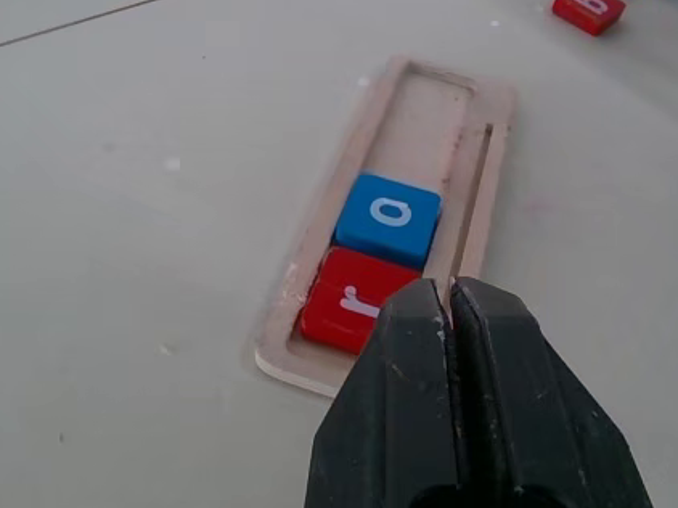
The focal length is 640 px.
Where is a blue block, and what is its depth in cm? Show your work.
Location: (388, 221)
Endpoints: (344, 206), (433, 233)
Size in pixels = √((433 - 344)² + (233 - 206)²) = 93 px
Physical size ≈ 3.2 cm
Depth = focal length · physical size / size in pixels = 640 · 3.2 / 93 = 22.0 cm
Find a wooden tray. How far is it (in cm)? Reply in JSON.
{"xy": [429, 131], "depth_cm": 26.8}
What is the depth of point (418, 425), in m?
0.065
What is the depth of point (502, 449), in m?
0.063
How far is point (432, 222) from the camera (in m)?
0.219
